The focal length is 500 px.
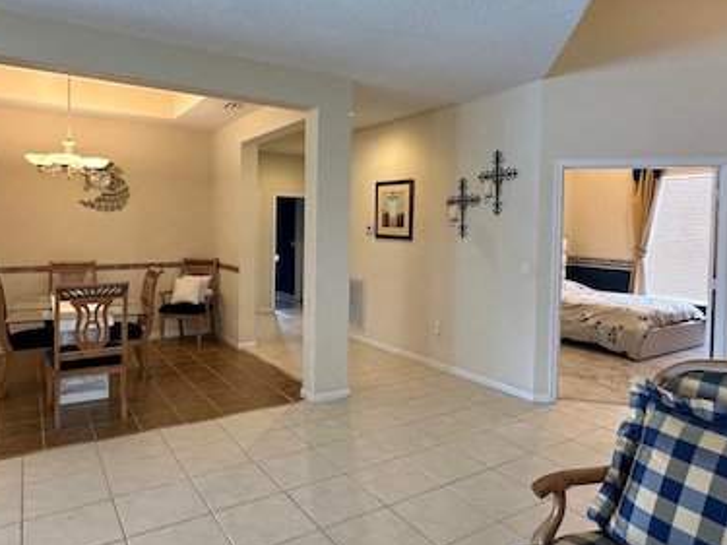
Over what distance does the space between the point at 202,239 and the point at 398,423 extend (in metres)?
3.95

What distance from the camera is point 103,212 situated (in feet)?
19.0

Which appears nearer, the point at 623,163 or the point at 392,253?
the point at 623,163

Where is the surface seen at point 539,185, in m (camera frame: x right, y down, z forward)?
(1.43, -0.73, 4.10)

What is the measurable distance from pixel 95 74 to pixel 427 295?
356 centimetres

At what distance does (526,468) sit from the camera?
3.09 m

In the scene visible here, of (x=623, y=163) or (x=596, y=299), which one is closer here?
(x=623, y=163)

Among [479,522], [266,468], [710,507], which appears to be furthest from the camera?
[266,468]

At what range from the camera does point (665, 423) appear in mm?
1606

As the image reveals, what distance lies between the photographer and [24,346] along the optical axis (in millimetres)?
3962

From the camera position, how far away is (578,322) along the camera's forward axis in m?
6.08

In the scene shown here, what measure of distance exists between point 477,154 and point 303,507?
11.0ft

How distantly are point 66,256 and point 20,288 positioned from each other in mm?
560

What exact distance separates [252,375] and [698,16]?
4.64m

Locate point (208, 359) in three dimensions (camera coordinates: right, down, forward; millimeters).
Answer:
(-1653, 905, 5286)

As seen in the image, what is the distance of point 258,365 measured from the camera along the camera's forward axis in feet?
16.8

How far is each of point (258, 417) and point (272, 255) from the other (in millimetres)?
4741

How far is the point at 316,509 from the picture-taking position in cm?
257

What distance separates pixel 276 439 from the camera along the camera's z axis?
339cm

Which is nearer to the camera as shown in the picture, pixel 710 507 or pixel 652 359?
pixel 710 507

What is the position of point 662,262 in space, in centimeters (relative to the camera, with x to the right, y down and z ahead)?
(441, -17, 758)

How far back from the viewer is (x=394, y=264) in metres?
5.66

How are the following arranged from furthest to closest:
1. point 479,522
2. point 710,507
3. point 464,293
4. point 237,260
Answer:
point 237,260 > point 464,293 > point 479,522 > point 710,507
